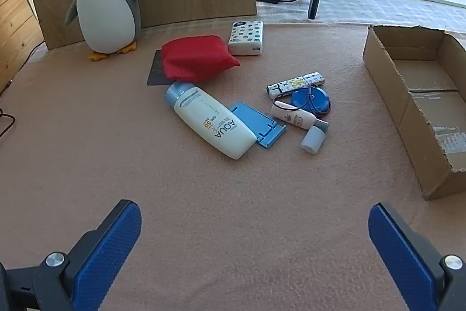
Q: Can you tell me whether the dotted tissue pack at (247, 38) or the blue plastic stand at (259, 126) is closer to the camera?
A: The blue plastic stand is closest.
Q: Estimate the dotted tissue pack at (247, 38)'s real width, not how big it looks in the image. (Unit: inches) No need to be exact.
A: 2 inches or so.
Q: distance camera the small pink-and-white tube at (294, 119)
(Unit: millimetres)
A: Looks like 325 millimetres.
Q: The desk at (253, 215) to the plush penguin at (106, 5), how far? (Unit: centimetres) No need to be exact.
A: ~41 centimetres
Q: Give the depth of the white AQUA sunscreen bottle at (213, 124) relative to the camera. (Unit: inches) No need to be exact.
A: 12 inches from the camera.
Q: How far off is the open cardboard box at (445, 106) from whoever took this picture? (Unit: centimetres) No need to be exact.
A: 33 centimetres.
